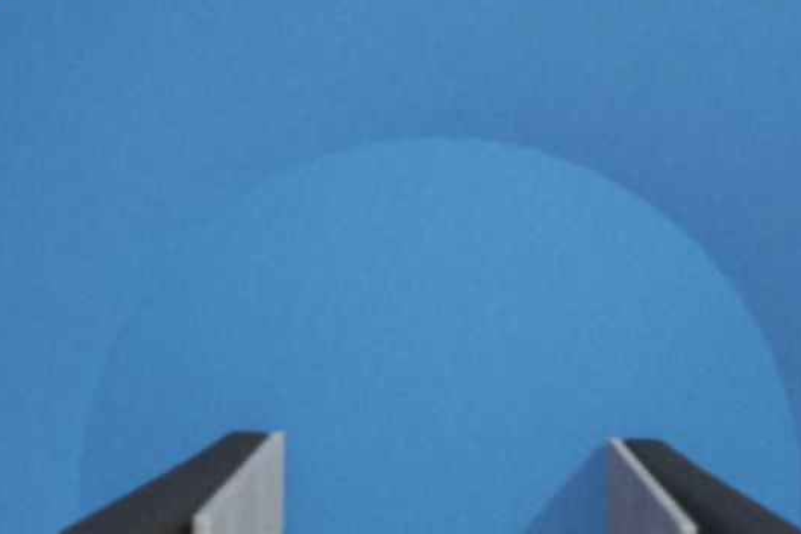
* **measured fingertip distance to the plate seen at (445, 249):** 1.9 inches
